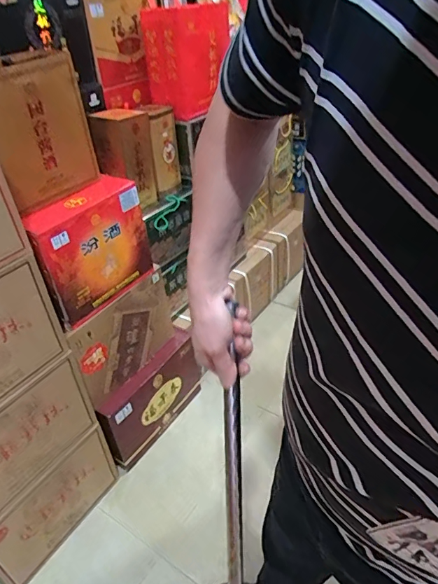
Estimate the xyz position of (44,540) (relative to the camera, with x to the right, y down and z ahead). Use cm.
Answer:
(-50.2, 71.5, 123.7)

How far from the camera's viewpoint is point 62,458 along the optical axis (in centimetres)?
120.7

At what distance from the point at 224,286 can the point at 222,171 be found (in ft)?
0.446

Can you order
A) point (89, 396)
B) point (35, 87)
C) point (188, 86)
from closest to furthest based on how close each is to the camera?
point (35, 87) → point (89, 396) → point (188, 86)

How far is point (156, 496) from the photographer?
1415mm

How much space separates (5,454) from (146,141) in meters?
0.950

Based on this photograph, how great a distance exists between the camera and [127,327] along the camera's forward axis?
4.333 feet

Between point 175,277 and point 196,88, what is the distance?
0.633 m

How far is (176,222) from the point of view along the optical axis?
145.3 cm

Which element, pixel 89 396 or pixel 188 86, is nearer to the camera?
pixel 89 396

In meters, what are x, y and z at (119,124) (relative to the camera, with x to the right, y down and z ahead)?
(-0.283, -0.479, 1.229)

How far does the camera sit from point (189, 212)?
1.490 meters

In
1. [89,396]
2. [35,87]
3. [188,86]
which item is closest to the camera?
[35,87]

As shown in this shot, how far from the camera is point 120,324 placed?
1282 millimetres

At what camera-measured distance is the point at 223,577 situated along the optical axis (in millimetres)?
1194

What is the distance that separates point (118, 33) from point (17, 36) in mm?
350

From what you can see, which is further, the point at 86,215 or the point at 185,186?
the point at 185,186

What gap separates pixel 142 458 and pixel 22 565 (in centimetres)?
45.3

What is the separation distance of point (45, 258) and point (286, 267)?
1.368 meters

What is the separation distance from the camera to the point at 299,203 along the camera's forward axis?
224.0 centimetres

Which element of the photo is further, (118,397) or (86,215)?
(118,397)

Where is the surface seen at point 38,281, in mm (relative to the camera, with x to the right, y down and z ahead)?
(-412, -25, 983)

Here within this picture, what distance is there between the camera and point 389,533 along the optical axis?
0.317m
